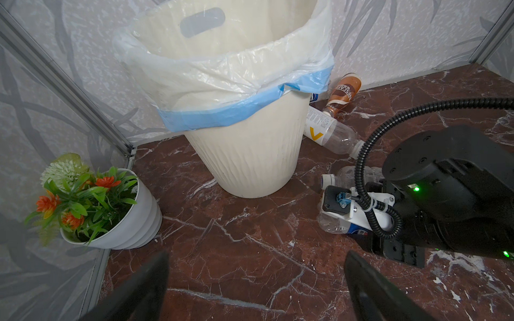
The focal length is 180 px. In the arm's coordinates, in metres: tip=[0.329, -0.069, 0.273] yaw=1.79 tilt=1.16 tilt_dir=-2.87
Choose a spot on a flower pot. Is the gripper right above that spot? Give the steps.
Flower pot: pixel (136, 229)
Where the gripper would land: (273, 300)
Gap right in the image ≈ -0.231 m
Gap up in the image ≈ 0.095 m
Image right, in the arm's axes = (cos(yaw), sin(yaw)) = (cos(1.79), sin(1.79)) = (-0.217, 0.976)
Image up, in the arm's axes = (-sin(yaw), cos(yaw)) = (-0.976, -0.217)
Move = gap right · image right + gap up · image up = -0.231 · (-0.217, 0.976) + 0.095 · (-0.976, -0.217) = (-0.043, -0.246) m
Target = tip + move = (0.329, -0.069) + (-0.043, -0.246) = (0.286, -0.315) m
Length of the move = √((-0.043)² + (-0.246)²) = 0.250 m
Lined up (within 0.02 m)? 0.250 ≥ 0.02, so no
